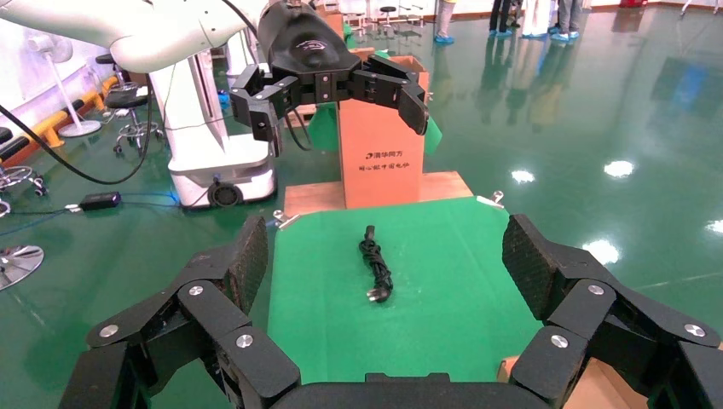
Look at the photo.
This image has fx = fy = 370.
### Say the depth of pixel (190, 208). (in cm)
209.5 centimeters

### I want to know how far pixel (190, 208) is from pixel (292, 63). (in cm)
186.3 centimeters

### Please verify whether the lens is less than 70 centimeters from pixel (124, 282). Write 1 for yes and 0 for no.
0

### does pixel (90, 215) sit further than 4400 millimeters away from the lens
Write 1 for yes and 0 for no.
0

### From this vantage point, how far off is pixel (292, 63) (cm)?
46.8 centimeters

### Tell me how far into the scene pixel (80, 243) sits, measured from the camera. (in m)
1.872 meters

